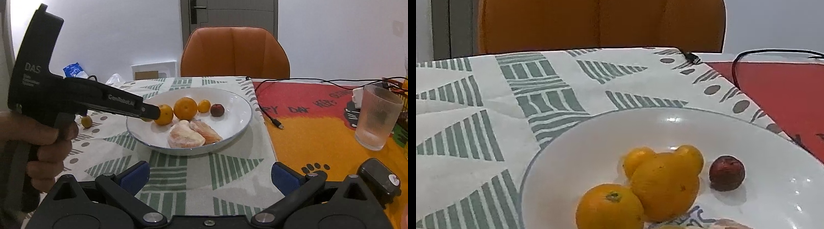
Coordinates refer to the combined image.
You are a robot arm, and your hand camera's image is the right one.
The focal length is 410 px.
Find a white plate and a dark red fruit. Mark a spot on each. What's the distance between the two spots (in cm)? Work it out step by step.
White plate: pixel (820, 188), depth ~ 27.0 cm
Dark red fruit: pixel (726, 171), depth ~ 28.4 cm
Gap across the image ~ 6.5 cm
Depth gap = 28.4 - 27.0 = 1.4 cm
Distance = sqrt(gap across the image**2 + depth gap**2) = sqrt(6.5**2 + 1.4**2) = 6.6 cm
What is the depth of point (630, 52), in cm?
49.4
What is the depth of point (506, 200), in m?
0.247
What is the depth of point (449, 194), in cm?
23.9
